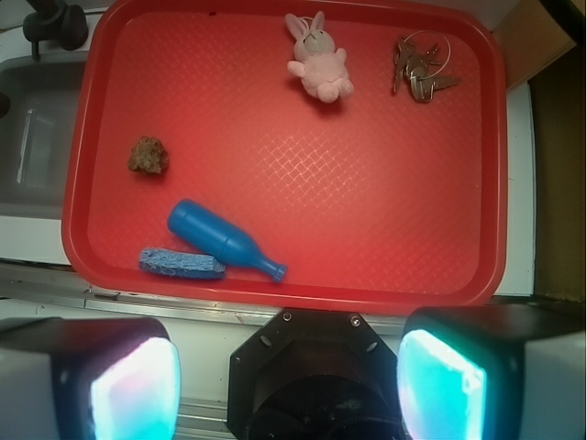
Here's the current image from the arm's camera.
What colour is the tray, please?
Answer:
The tray is red.
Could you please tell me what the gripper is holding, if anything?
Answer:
Nothing at the moment.
In this picture, how far from the camera is the blue bottle near (223,238)?
Answer:
around 10.5 inches
Guess how far the rock near (148,155) is from the lens.
Answer:
around 10.9 inches
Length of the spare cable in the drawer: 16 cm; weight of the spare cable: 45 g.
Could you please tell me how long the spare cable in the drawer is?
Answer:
The spare cable in the drawer is 16 cm long.
distance the spot at (309,296) and the pink bunny near (317,60)
Answer:
around 8.7 inches
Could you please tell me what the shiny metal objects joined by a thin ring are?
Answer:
They are a bunch of keys on a key ring.
Range to the pink bunny near (317,60)?
Answer:
around 11.2 inches
